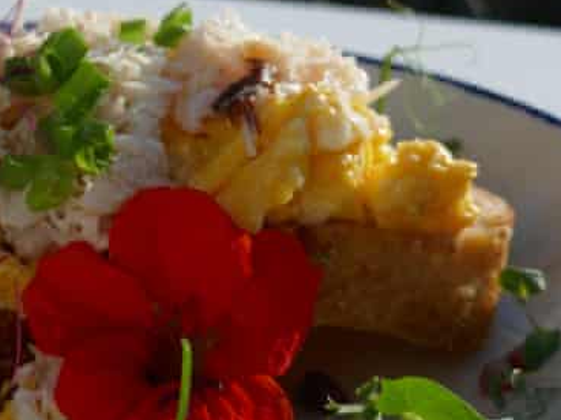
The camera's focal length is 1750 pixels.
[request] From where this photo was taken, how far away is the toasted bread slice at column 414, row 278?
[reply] The toasted bread slice at column 414, row 278 sits about 38.9 centimetres away.
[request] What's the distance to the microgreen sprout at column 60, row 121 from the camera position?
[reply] It's roughly 36.0 centimetres from the lens.
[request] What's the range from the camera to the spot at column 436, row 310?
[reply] The depth is 39.3 centimetres.
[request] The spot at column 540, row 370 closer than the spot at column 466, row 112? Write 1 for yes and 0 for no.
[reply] 1
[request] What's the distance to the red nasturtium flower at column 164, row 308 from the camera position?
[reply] Estimated at 35.1 centimetres.
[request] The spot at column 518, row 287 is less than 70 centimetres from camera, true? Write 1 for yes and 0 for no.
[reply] 1
